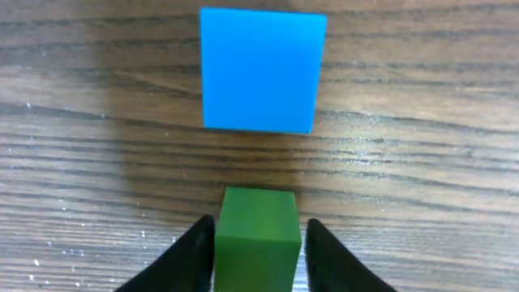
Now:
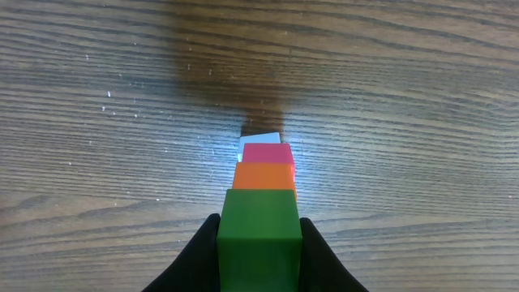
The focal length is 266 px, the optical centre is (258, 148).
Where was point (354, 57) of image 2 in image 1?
[381, 221]
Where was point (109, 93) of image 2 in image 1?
[36, 262]
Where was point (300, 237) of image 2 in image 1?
on the gripper
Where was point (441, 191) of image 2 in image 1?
out of view
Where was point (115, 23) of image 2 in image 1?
[33, 185]
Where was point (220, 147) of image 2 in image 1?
out of view
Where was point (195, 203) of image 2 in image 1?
out of view
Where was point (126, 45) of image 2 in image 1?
[52, 209]
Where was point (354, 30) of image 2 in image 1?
[382, 190]
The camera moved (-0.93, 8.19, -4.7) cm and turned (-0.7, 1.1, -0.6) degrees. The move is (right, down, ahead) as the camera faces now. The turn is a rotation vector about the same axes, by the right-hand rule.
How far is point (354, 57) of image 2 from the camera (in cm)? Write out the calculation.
In image 1: (381, 221)
Lens distortion: small
Without the rotation = (381, 221) rotated by (0.7, -1.1, 0.6) degrees = (374, 218)
Disparity in y = 218 - 57 = 161 px
Pixels from centre = 218 - 148 = 70 px
Depth = (focal length * move down - pixels from centre * move ahead) / disparity = (266 * 8.19 - 70 * (-4.7)) / 161 = (2178.54 - (-329)) / 161 = 2507.54 / 161 = 15.6 cm
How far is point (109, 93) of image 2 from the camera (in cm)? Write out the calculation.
In image 1: (36, 262)
Lens distortion: small
Without the rotation = (36, 262) rotated by (0.7, -1.1, 0.6) degrees = (27, 258)
Disparity in y = 258 - 93 = 165 px
Pixels from centre = 258 - 148 = 110 px
Depth = (focal length * move down - pixels from centre * move ahead) / disparity = (266 * 8.19 - 110 * (-4.7)) / 165 = (2178.54 - (-517)) / 165 = 2695.54 / 165 = 16.3 cm
